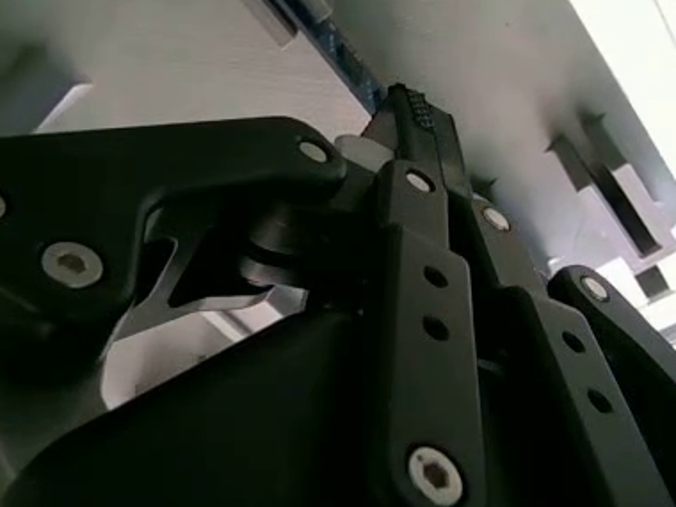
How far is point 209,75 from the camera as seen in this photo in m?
0.186

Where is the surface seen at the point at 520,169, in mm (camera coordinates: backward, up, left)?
(-202, 24, -53)

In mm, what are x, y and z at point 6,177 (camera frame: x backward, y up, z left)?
(-85, 9, 40)

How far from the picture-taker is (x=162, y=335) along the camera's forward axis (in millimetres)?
244

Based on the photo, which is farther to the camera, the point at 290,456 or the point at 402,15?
the point at 402,15

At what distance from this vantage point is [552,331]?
96 millimetres

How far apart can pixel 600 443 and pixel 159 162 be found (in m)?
0.066

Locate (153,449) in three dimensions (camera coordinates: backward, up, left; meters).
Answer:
(-0.067, -0.018, 0.017)

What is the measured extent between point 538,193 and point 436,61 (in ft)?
0.173

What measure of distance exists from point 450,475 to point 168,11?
5.71 inches

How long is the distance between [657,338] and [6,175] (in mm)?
98

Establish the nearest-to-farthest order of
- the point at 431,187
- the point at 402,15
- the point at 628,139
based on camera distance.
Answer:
the point at 431,187
the point at 402,15
the point at 628,139

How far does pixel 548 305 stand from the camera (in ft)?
0.338

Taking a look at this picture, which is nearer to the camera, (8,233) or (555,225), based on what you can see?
(8,233)

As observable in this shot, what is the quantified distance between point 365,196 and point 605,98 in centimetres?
10.2

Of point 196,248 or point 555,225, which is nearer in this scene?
point 196,248

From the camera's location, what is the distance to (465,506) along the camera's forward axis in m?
0.067

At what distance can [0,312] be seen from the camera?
73 mm

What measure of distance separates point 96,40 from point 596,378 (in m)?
0.150

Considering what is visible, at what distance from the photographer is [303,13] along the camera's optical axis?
0.500 feet

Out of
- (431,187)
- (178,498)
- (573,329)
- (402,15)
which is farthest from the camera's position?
(402,15)

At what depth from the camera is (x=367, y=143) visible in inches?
5.52

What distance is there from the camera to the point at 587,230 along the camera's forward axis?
0.703 feet
